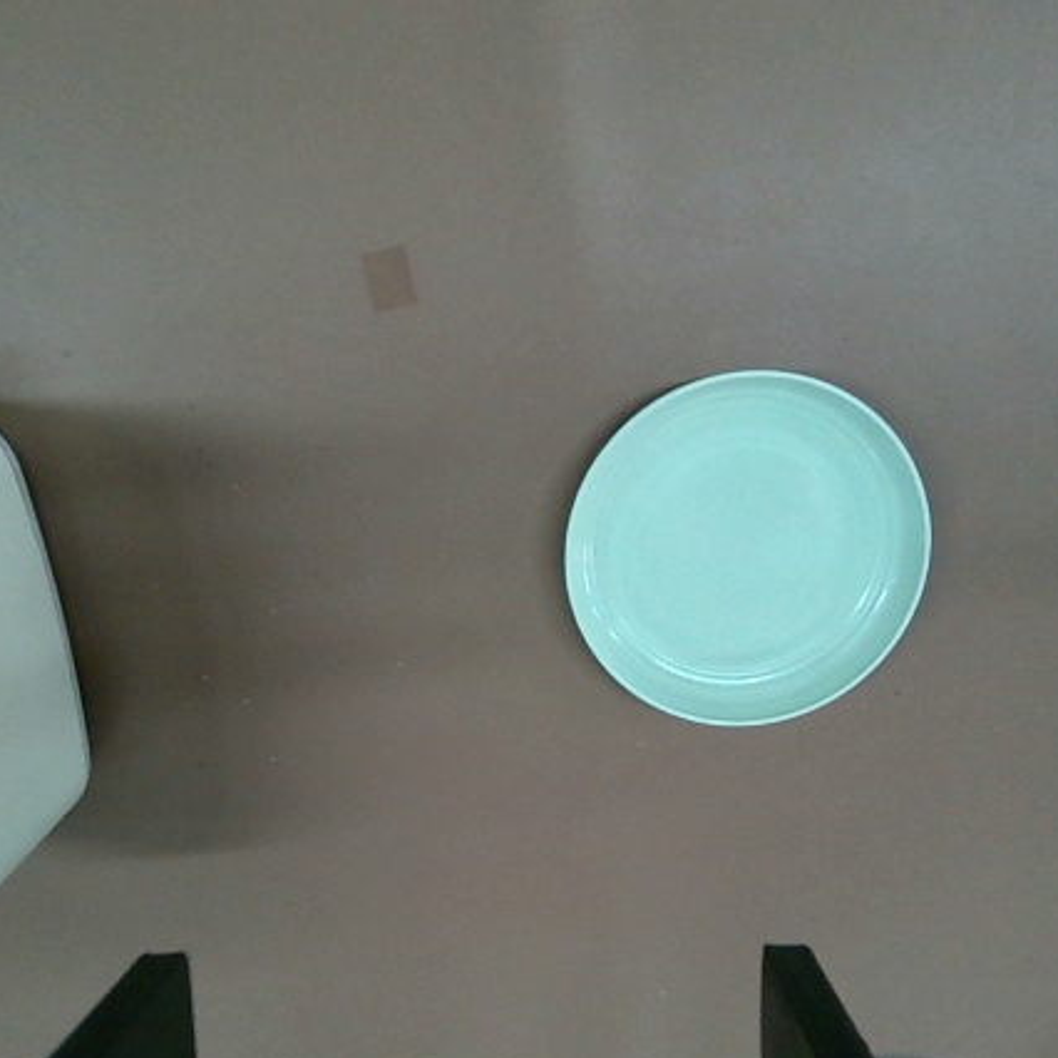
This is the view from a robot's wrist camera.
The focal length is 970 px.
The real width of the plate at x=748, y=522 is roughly 7.9 inches.
